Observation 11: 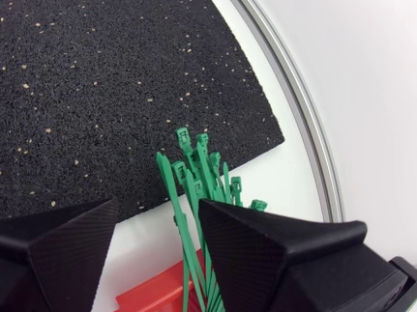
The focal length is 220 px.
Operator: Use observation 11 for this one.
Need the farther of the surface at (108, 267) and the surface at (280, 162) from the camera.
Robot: the surface at (280, 162)
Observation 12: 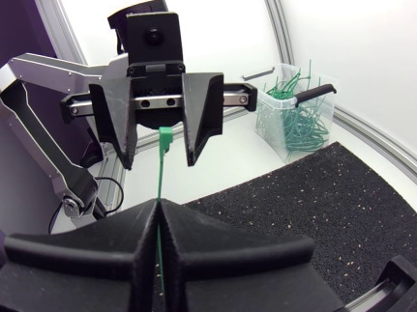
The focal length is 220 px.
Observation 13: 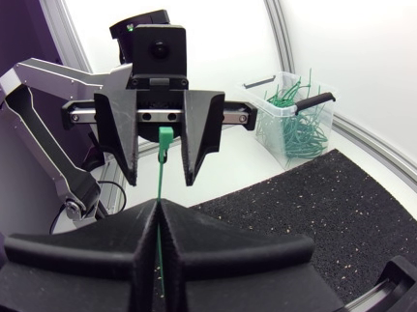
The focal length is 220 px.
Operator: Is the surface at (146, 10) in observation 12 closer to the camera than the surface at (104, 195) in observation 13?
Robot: yes
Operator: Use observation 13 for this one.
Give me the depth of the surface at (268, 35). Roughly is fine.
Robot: 72cm
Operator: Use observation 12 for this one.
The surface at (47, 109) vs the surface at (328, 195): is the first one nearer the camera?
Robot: no
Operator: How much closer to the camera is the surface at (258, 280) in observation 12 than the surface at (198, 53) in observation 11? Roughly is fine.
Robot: 25cm
